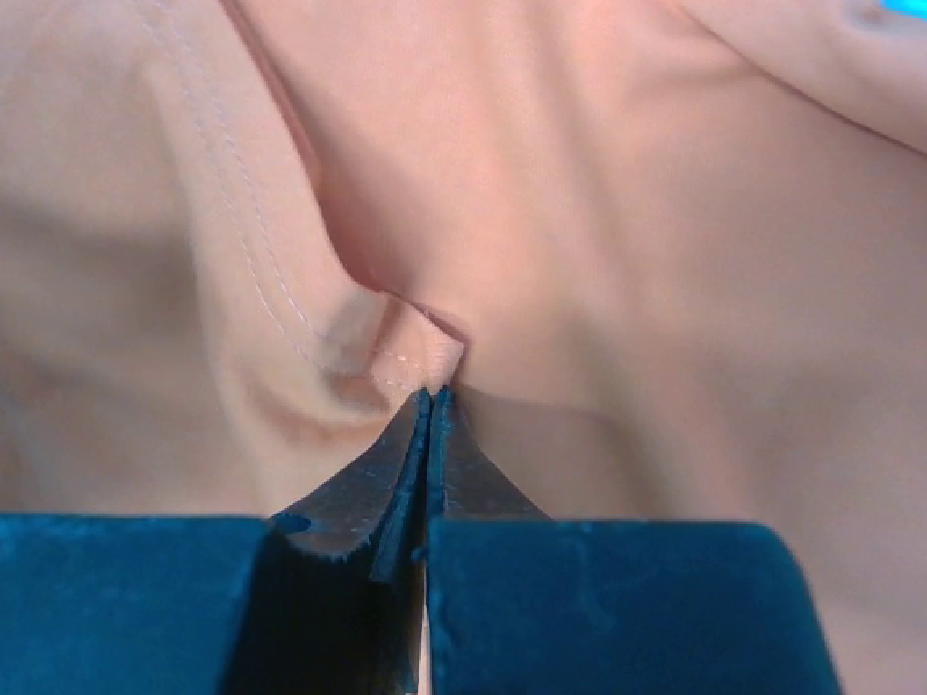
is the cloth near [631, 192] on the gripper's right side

Yep.

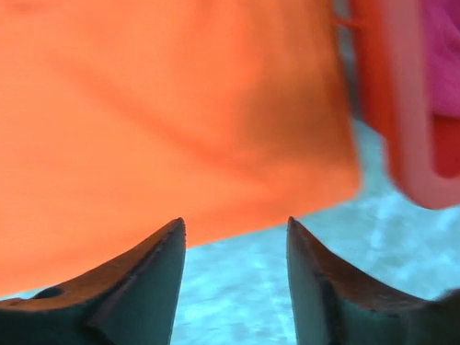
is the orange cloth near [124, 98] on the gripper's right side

Nope.

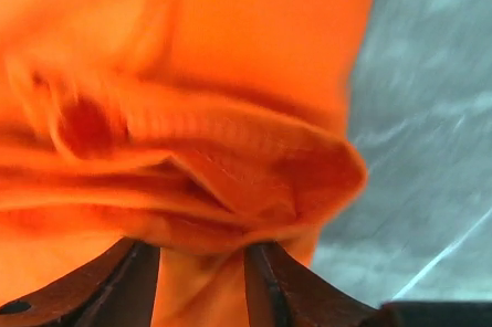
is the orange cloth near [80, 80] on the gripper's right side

Nope.

